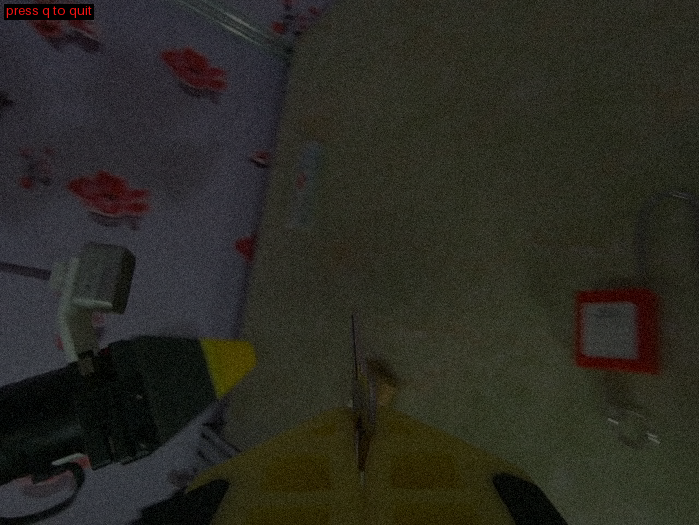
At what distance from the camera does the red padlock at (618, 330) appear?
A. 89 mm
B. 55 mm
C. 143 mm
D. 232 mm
D
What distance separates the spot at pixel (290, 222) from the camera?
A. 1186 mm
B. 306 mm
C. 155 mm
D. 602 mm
D
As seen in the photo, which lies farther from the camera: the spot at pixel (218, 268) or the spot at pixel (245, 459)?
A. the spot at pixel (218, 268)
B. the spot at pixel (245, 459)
A
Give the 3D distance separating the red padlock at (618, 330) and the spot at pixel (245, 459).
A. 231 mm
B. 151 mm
A
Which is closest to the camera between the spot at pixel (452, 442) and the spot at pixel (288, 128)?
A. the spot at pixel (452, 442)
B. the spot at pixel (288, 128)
A
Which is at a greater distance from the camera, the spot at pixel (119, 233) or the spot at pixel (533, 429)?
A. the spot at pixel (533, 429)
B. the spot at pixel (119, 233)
B
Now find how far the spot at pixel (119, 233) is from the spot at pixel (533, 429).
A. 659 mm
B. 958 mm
A
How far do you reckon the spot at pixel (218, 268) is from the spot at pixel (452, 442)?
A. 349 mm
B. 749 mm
B
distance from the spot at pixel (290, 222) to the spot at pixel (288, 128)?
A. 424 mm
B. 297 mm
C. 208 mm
C
